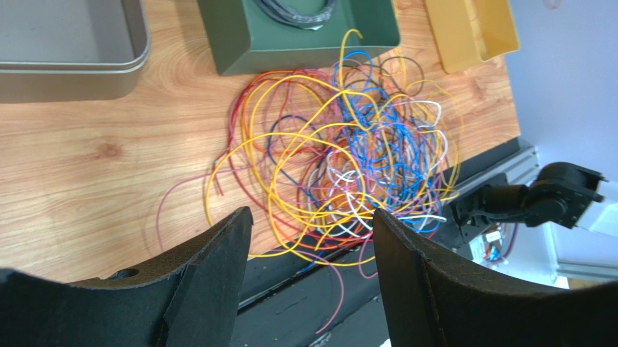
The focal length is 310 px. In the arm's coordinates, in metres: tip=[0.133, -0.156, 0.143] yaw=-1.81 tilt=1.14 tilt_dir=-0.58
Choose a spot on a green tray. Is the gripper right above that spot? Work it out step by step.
Green tray: at (273, 42)
Spot straight below the gripper: (212, 218)
Offset right in the image ≈ 0.049 m
Offset up in the image ≈ 0.177 m
Image right, in the arm's axes = (cos(yaw), sin(yaw)) = (cos(-1.81), sin(-1.81)) = (-0.237, -0.972)
Image up, in the arm's axes = (-sin(yaw), cos(yaw)) = (0.972, -0.237)
Move = offset right × image right + offset up × image up = 0.049 × (-0.237, -0.972) + 0.177 × (0.972, -0.237) = (0.160, -0.090) m
Goal = tip + move = (0.133, -0.156) + (0.160, -0.090) = (0.293, -0.246) m
Length of the move = √(0.160² + (-0.090)²) = 0.184 m
Lined up (within 0.02 m)? 0.184 ≥ 0.02, so no
